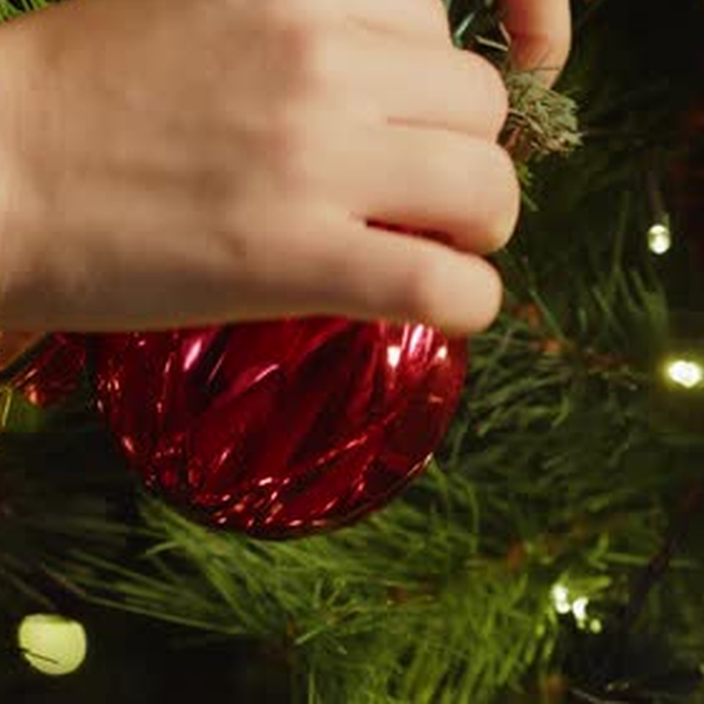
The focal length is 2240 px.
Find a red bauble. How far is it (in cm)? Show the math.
Location: (280, 416)
Endpoints: (109, 423), (453, 411)
Span in the image = √((453 - 109)² + (423 - 411)²) = 344 px
True span ≈ 7.6 cm
Distance from the camera = focal length × true span / span in the image = 2240 × 7.6 / 344 = 49.5 cm
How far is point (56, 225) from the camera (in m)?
0.428
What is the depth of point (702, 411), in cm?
62.7
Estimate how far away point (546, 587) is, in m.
0.639
